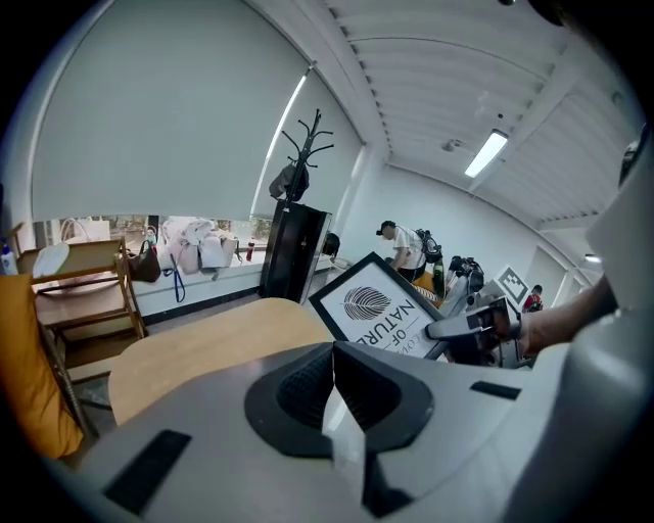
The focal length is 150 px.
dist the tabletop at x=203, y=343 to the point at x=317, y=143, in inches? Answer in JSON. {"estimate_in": 82.7}
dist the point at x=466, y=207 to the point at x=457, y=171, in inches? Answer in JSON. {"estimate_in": 32.5}
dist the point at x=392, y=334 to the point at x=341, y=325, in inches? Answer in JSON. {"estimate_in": 3.1}
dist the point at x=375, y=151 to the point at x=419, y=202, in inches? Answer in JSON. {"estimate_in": 56.5}
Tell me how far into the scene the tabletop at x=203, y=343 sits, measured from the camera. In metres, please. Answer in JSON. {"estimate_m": 0.468}
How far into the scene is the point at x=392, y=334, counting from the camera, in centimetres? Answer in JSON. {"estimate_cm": 20.9}
